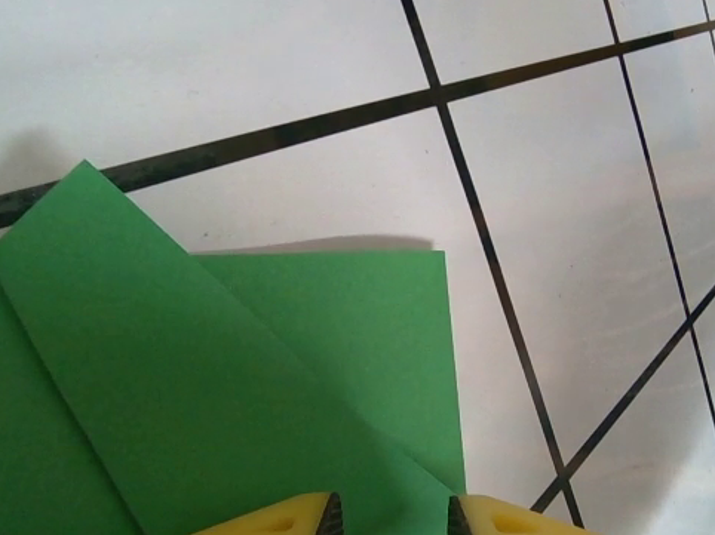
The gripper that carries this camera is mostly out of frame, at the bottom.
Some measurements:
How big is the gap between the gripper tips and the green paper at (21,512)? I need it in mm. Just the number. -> 52
